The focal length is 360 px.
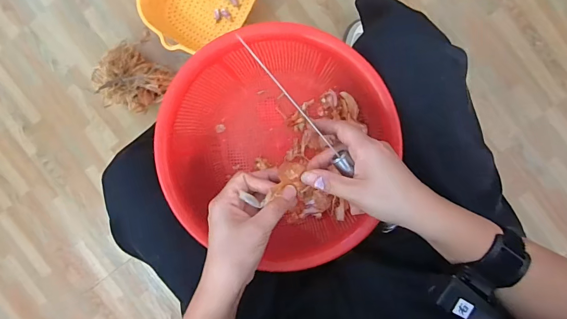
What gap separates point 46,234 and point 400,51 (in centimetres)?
95.9

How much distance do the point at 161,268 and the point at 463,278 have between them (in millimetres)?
329

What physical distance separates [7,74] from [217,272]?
90.4 cm

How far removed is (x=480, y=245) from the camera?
311 millimetres

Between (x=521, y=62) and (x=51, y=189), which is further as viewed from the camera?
(x=51, y=189)

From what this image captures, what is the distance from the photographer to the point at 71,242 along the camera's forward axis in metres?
0.918

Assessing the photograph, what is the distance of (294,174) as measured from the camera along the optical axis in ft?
1.148

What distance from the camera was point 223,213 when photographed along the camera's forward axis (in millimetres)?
334

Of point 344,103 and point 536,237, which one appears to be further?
point 536,237

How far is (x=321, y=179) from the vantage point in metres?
0.339

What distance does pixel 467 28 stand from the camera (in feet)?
2.536

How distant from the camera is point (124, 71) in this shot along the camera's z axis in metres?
0.733

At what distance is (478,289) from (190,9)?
796mm

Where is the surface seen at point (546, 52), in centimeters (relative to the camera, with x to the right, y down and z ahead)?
(55.8, -22.7, 76.7)

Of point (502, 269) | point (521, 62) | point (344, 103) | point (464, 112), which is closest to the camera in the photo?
point (502, 269)

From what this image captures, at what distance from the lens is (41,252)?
0.931m

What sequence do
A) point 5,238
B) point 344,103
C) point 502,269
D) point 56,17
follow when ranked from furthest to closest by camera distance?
point 5,238 → point 56,17 → point 344,103 → point 502,269

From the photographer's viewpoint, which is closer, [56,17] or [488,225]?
[488,225]

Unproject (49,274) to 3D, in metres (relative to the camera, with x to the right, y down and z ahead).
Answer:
(-0.604, 0.297, 0.936)

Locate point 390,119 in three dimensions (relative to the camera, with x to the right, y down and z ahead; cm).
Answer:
(11.4, -4.2, 38.5)

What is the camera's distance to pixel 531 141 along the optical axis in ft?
2.623

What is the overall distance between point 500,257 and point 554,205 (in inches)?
25.44

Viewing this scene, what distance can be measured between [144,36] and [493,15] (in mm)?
777
